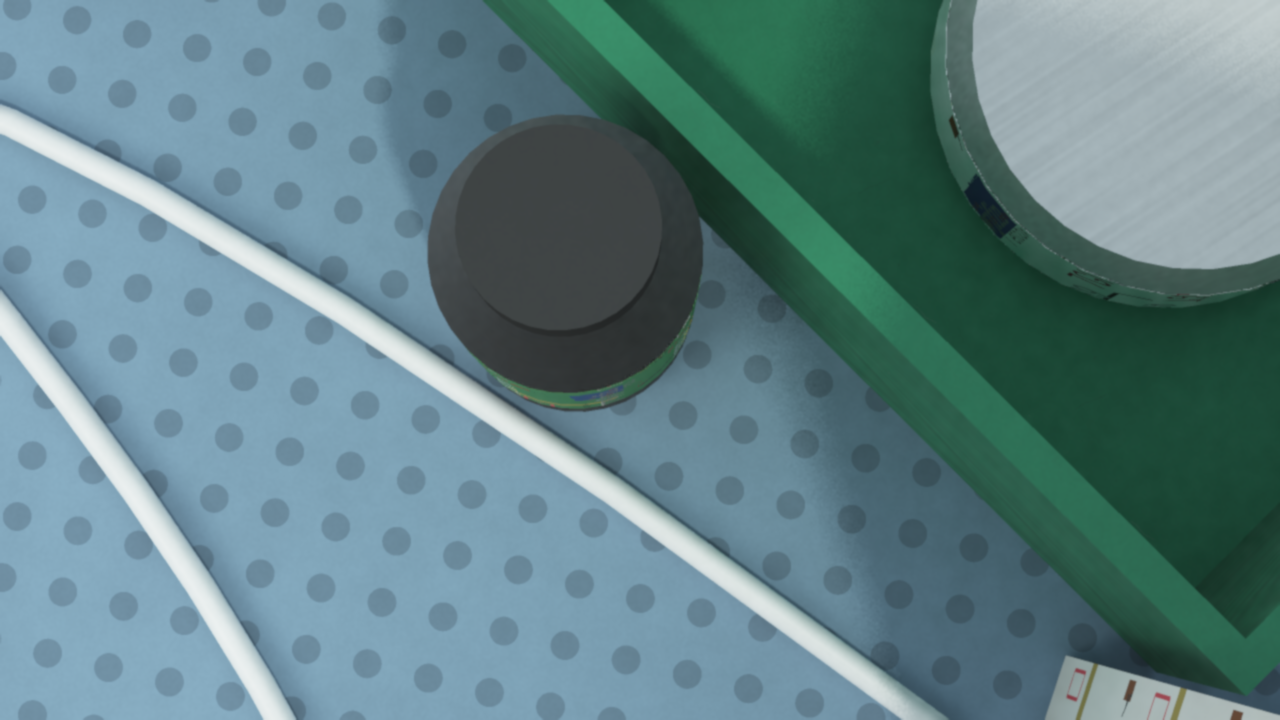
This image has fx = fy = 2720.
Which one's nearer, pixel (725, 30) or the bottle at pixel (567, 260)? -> The bottle at pixel (567, 260)
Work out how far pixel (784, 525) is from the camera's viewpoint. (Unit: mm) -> About 500mm
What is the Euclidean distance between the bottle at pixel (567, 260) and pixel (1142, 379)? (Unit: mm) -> About 149mm
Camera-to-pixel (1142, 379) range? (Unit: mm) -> About 499mm
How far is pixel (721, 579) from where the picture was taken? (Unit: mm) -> About 495mm
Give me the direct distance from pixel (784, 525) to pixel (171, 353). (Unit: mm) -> About 118mm
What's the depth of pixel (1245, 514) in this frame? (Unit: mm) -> About 497mm
